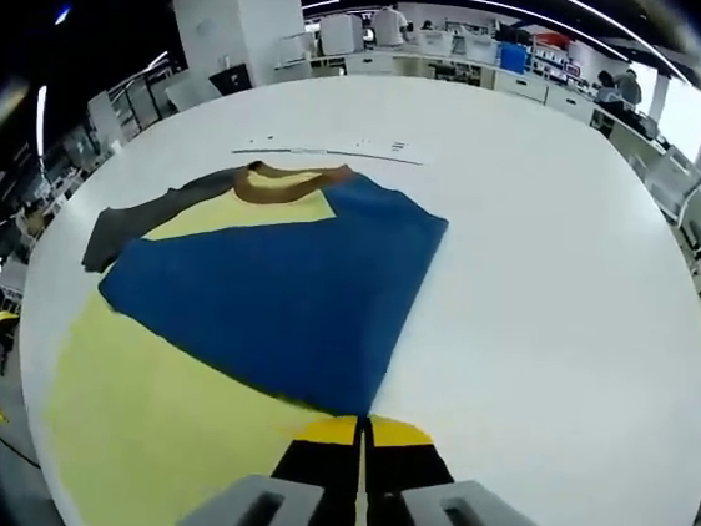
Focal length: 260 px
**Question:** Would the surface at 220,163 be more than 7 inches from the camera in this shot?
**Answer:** Yes.

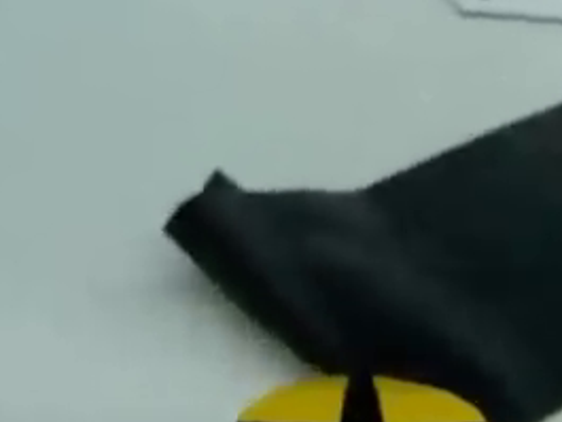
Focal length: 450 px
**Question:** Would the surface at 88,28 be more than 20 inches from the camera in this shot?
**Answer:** No.

